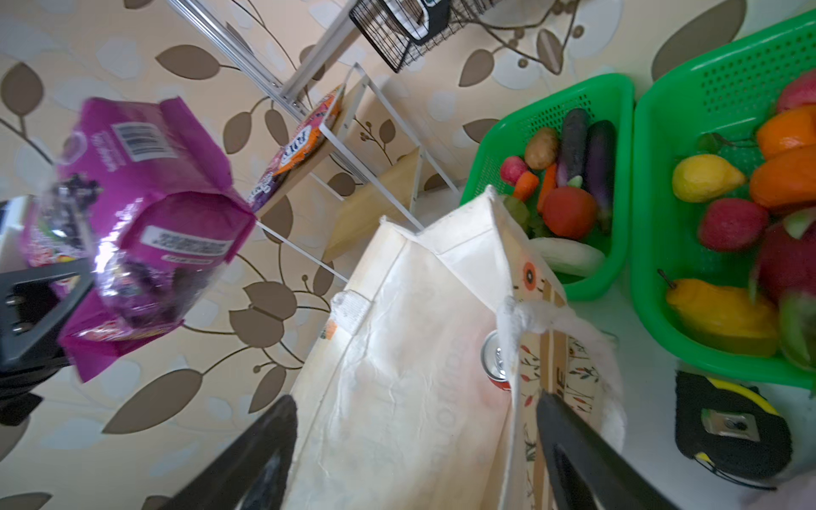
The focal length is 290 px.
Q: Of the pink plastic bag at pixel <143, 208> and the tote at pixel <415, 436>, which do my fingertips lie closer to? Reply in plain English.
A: The pink plastic bag.
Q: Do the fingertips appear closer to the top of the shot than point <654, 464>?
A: Yes.
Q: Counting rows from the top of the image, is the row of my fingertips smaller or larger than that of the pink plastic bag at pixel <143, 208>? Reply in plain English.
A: The row number is larger for the fingertips.
